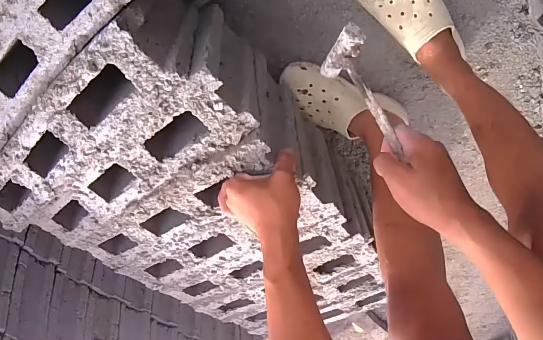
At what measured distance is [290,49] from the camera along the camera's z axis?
2.022 feet

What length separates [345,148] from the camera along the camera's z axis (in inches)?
29.75

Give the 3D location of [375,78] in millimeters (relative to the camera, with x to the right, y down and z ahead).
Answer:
(192, -176, 661)

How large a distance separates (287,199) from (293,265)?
0.232 ft

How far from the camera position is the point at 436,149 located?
1.042ft

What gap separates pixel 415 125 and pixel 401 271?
0.398 metres

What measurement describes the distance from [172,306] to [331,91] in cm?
73.2

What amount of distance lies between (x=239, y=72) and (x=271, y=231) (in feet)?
0.643

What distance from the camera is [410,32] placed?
517 millimetres

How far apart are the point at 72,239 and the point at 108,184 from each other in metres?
0.145

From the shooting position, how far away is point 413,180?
1.015ft

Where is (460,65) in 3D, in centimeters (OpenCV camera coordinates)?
(29.7, -17.4, 51.6)

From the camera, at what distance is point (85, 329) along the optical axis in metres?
0.703

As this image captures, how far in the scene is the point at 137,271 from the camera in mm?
615

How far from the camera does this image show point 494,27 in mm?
563

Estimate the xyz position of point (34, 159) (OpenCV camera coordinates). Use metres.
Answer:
(-0.298, -0.019, 0.391)

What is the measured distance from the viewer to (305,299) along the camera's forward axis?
364 mm
